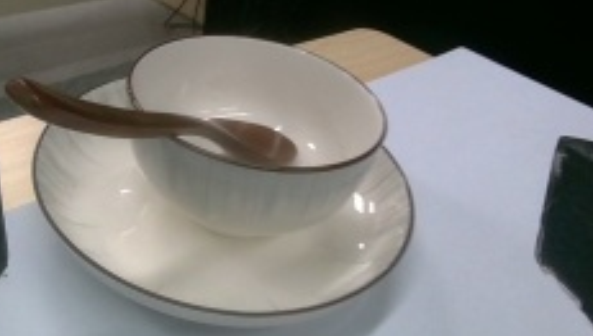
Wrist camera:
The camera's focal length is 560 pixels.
<question>Give me the range from the camera to the white bowl located at x=252, y=193. Use a full sentence.</question>
<answer>The white bowl located at x=252, y=193 is at a depth of 20.9 cm.</answer>
<question>Find the distance between the white brown-rimmed plate located at x=209, y=270 and the camera. Use a full sentence.</question>
<answer>The image puts the white brown-rimmed plate located at x=209, y=270 at a depth of 24.5 cm.</answer>
<question>If I'm looking through this camera, how far away is the surface at x=42, y=29? Use a full sentence.</question>
<answer>The estimated depth of the surface at x=42, y=29 from the camera is 168.2 cm.</answer>
<question>How far away from the viewer does the brown spoon located at x=109, y=116 sit? Use a full sentence.</question>
<answer>The z-distance from the camera to the brown spoon located at x=109, y=116 is 16.3 cm.</answer>
<question>Which one is more in the foreground, the surface at x=476, y=296 or the surface at x=224, y=275? Use a full sentence.</question>
<answer>In the depth comparison of the surface at x=476, y=296 and the surface at x=224, y=275, the closer one is the surface at x=224, y=275.</answer>
